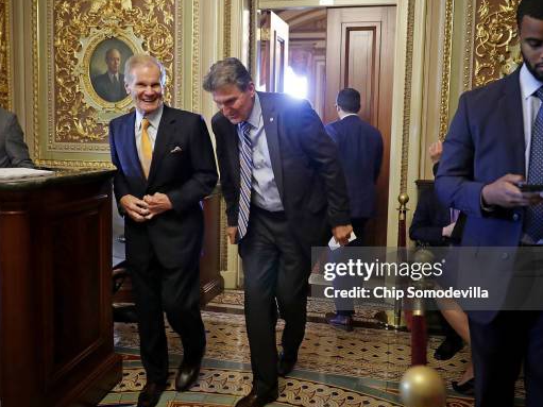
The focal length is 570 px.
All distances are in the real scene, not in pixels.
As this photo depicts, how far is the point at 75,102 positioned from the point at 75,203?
335cm

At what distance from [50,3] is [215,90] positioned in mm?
3746

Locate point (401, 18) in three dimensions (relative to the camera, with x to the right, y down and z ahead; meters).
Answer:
(1.08, -1.55, 4.85)

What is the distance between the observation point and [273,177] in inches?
113

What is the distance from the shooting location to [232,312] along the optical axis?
4613 mm

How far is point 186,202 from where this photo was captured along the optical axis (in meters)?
2.84

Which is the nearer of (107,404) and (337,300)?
(107,404)

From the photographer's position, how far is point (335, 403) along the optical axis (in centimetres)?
300

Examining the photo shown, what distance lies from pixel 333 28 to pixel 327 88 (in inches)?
26.5

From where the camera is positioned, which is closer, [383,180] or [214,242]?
[214,242]

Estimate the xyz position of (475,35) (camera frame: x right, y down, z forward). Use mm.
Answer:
(1638, -1349, 4679)

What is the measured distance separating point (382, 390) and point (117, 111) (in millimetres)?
3730

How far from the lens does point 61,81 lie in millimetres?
5683

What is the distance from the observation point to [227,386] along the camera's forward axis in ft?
10.4

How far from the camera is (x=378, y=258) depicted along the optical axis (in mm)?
5550

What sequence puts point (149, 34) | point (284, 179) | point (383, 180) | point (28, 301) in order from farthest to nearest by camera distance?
point (383, 180) → point (149, 34) → point (284, 179) → point (28, 301)

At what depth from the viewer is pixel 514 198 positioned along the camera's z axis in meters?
1.59

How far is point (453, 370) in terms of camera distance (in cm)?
350

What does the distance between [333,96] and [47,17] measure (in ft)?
10.4

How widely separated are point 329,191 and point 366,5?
396cm

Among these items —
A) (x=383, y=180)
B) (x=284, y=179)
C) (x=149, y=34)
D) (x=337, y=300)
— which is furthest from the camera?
(x=383, y=180)

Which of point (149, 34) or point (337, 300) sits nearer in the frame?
point (337, 300)

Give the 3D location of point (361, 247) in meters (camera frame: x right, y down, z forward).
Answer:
(0.79, 0.38, 5.06)
